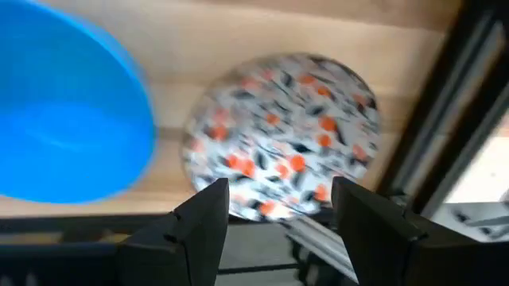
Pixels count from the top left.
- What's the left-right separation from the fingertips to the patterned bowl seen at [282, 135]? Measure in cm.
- Right by 0.7 centimetres
